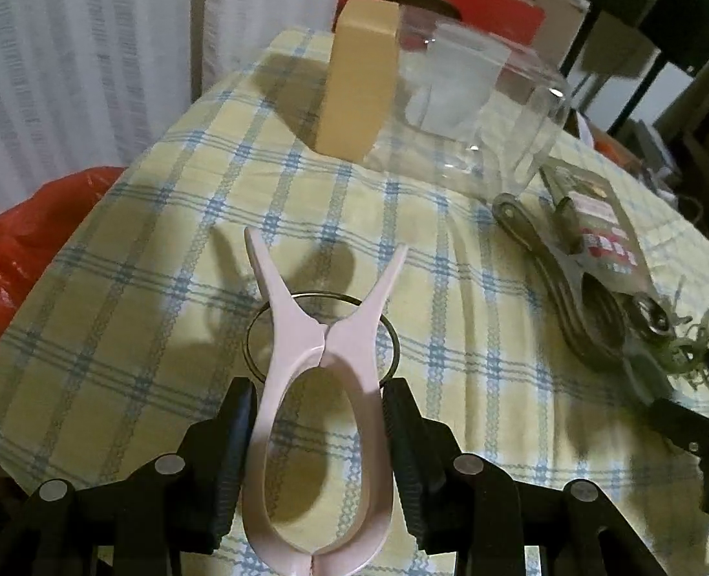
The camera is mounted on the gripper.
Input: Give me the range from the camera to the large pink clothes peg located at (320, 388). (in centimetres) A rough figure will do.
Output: 13 centimetres
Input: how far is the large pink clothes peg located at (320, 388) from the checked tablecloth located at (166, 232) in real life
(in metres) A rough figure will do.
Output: 0.08 metres
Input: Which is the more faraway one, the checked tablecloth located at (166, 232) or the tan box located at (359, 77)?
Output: The tan box
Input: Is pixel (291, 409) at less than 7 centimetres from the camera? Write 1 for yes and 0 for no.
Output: 0
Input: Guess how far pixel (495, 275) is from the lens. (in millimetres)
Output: 193 millimetres
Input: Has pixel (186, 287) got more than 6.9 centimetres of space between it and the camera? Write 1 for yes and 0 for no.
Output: 1
